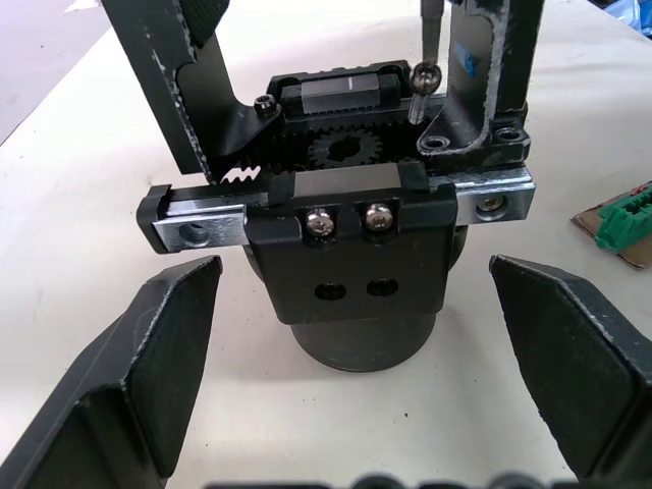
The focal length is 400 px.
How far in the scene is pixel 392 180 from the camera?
69mm

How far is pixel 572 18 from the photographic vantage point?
0.244m

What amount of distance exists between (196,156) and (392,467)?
81 millimetres

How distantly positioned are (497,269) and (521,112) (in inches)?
1.46

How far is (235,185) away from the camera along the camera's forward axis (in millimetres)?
80

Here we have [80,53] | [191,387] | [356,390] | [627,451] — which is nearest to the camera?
[627,451]

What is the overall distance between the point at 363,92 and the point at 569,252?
0.284 ft

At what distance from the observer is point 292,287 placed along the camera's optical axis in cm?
7.4

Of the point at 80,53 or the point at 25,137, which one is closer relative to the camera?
the point at 25,137

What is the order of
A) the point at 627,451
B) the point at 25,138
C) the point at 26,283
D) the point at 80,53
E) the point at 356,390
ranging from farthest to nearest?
the point at 80,53, the point at 25,138, the point at 26,283, the point at 356,390, the point at 627,451

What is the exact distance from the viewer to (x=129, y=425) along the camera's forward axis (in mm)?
59

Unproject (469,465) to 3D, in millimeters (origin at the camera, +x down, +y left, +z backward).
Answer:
(50, -33, -90)

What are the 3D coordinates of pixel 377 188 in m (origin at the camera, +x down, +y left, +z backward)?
(-0.009, -0.009, -0.068)

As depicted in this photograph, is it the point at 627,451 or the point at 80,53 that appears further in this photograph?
the point at 80,53

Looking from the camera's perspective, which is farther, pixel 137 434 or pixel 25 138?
pixel 25 138

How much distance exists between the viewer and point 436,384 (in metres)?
0.104

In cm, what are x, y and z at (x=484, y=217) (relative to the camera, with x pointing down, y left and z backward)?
(-0.5, -3.0, -7.5)

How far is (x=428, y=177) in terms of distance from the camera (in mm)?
73

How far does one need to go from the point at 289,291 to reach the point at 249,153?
1.23 inches

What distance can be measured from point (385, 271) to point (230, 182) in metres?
0.036

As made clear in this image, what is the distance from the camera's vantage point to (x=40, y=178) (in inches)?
7.98

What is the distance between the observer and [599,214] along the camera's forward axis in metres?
0.127
